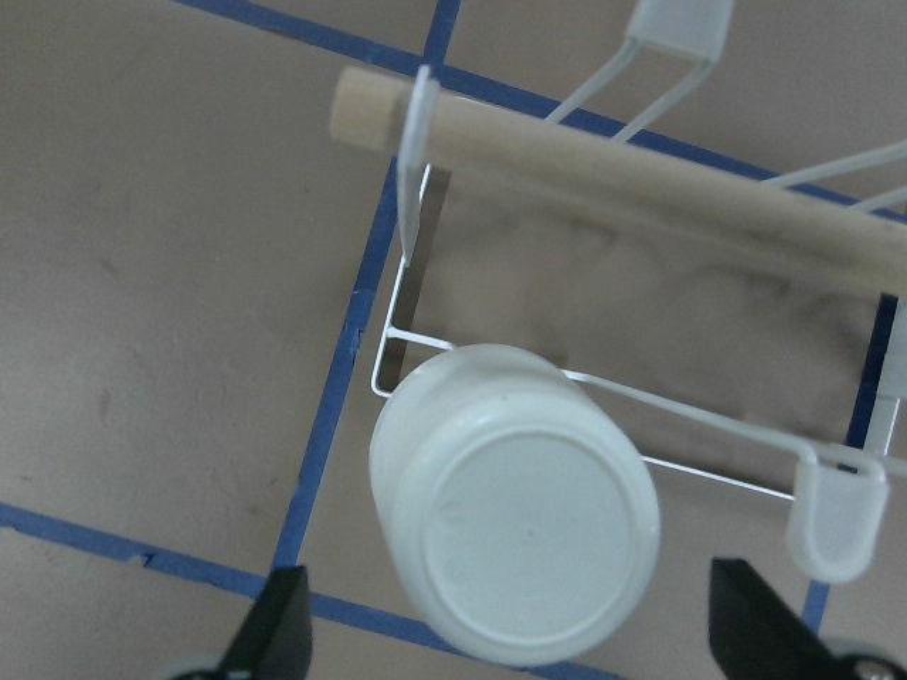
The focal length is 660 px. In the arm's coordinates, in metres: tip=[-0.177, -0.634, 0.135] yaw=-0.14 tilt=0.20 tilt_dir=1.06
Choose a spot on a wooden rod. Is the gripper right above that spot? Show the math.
Wooden rod: at (631, 184)
Spot straight below the gripper: (504, 577)
Gap right in the image ≈ 0.019 m
Gap up in the image ≈ 0.082 m
Image right, in the arm's axes = (cos(yaw), sin(yaw)) = (cos(-0.14), sin(-0.14)) = (0.990, -0.140)
Image up, in the arm's axes = (-sin(yaw), cos(yaw)) = (0.140, 0.990)
Move = gap right × image right + gap up × image up = 0.019 × (0.990, -0.140) + 0.082 × (0.140, 0.990) = (0.030, 0.079) m
New position = tip + move = (-0.177, -0.634) + (0.030, 0.079) = (-0.147, -0.555) m
Distance to move = √(0.030² + 0.079²) = 0.085 m
Lined up (within 0.02 m)? 0.085 ≥ 0.02, so no
